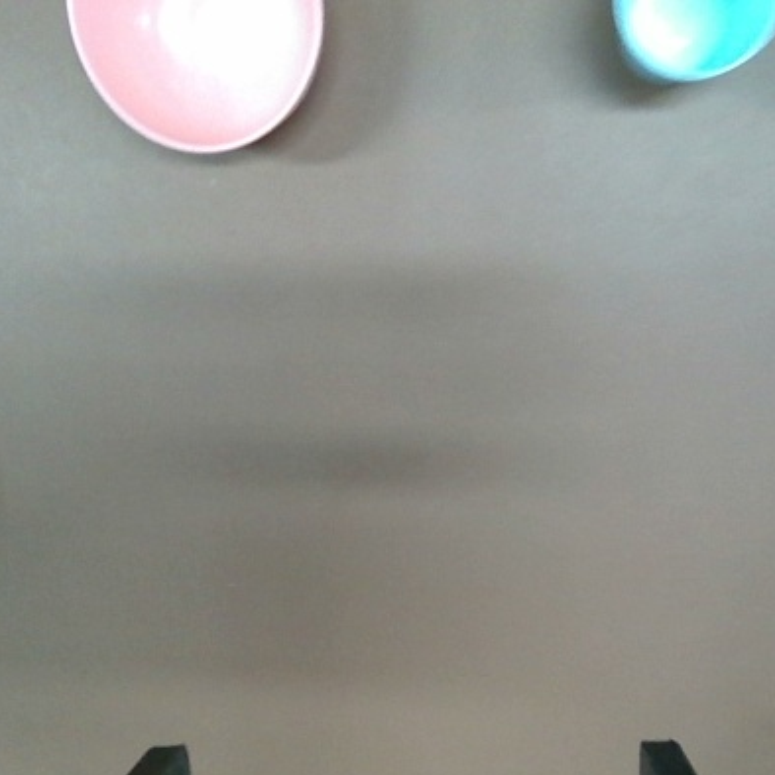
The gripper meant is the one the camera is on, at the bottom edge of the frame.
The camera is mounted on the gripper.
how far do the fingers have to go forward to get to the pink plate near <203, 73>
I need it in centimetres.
31.3 cm.
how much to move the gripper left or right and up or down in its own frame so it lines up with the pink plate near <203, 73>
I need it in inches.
Left: 5.6 in, up: 10.3 in.
